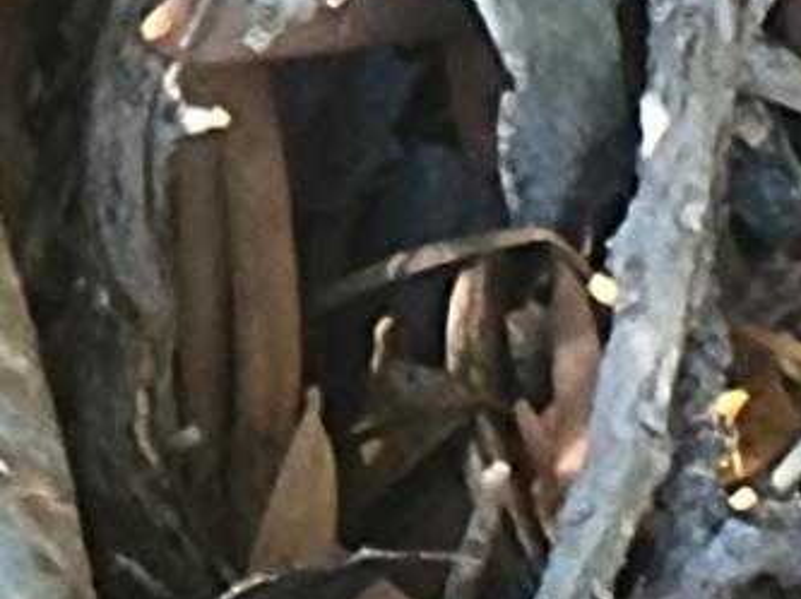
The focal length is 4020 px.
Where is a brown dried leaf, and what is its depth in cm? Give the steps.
Location: (258, 297)
Opposite edges: (248, 552), (258, 66)
Size in the image = √((258 − 248)² + (552 − 66)²) = 486 px
Physical size ≈ 6.6 cm
Depth = focal length × physical size ÷ size in the image = 4020 × 6.6 ÷ 486 = 54.6 cm
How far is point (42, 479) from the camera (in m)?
0.512
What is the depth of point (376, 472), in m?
0.551
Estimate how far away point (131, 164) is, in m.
0.532
